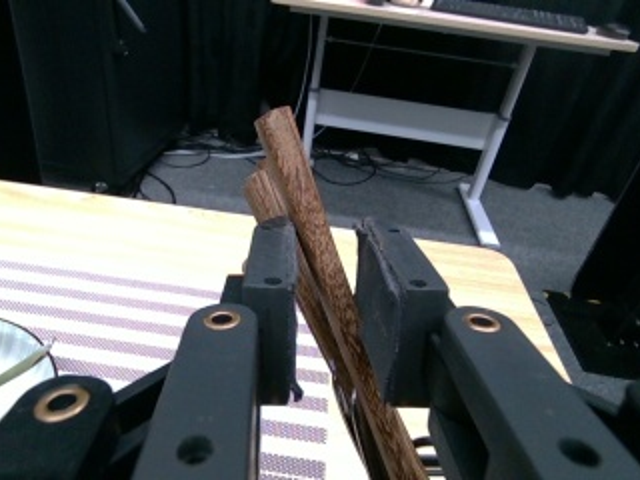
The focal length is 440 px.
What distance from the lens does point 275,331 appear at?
76 mm

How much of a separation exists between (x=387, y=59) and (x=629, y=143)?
1.083 m

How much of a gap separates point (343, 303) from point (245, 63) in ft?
6.394

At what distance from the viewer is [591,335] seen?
133.0 centimetres

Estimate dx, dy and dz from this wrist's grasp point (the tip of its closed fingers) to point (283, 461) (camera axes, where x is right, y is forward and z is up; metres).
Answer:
(-0.024, 0.151, -0.129)

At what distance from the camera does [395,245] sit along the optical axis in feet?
0.305

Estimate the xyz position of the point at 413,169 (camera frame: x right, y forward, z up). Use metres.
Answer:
(0.441, 2.118, 0.341)

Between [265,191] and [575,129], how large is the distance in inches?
85.45

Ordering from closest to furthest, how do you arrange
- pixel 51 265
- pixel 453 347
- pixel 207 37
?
pixel 453 347 → pixel 51 265 → pixel 207 37

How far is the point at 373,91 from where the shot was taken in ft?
6.211

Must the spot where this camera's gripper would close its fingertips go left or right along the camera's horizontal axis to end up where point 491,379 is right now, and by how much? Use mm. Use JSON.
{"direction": "right", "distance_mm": 22}

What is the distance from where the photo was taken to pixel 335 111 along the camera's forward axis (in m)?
1.753

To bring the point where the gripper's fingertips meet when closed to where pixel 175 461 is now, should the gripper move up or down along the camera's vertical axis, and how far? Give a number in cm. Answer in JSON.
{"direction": "down", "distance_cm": 1.7}

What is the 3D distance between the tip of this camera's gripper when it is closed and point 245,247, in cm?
32.8

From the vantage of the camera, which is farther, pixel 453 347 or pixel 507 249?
pixel 507 249

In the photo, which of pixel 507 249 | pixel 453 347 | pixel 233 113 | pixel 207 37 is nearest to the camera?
pixel 453 347

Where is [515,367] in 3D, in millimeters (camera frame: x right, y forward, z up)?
(27, 63, -18)

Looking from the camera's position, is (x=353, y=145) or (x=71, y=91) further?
(x=353, y=145)

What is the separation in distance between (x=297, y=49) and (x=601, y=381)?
1.589 meters

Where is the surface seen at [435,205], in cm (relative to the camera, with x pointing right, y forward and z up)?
(48.1, 187.3, 14.8)

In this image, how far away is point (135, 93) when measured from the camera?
149.2 cm

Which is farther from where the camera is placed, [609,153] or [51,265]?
[609,153]

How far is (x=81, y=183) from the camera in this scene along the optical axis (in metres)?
1.534

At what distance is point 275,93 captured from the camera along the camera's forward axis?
6.457ft

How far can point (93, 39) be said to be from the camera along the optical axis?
4.040ft

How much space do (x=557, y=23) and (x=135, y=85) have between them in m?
1.351

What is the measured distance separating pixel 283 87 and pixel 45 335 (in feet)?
5.911
